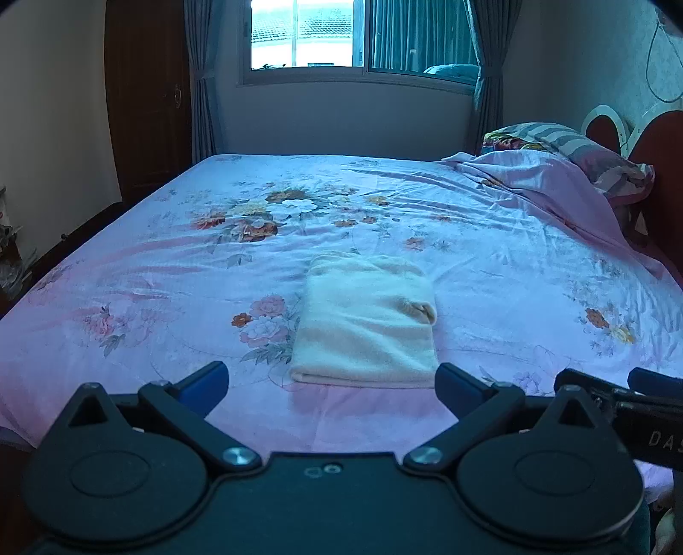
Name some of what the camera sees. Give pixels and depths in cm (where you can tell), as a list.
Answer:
- cream-white small garment (366, 318): 43.3 cm
- bunched pink quilt (533, 179): 87.0 cm
- floral bed sheet (170, 273): 58.3 cm
- dark wooden door (144, 98): 183.2 cm
- window (307, 33)
- red headboard (658, 141)

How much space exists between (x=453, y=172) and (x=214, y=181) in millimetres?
975

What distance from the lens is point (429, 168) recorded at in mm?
1242

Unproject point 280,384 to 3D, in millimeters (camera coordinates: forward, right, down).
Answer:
(371, -65, 115)

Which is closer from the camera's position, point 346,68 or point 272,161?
point 272,161

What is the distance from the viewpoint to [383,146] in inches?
77.70

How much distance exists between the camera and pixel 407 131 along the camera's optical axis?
6.266 feet

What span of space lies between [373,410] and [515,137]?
129.3cm

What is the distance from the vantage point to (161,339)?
1.412ft

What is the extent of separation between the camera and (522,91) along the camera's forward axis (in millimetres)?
1597

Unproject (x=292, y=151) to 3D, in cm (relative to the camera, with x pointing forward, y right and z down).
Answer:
(203.5, -28.7, -95.1)

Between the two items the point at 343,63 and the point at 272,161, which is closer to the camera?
the point at 272,161

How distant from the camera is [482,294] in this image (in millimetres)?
532

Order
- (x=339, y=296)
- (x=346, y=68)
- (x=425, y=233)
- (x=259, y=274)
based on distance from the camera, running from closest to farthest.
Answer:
1. (x=339, y=296)
2. (x=259, y=274)
3. (x=425, y=233)
4. (x=346, y=68)

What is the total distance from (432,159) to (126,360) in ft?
6.976

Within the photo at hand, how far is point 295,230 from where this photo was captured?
724 millimetres

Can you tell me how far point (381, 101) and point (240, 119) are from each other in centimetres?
97.5

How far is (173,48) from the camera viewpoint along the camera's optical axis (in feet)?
5.252
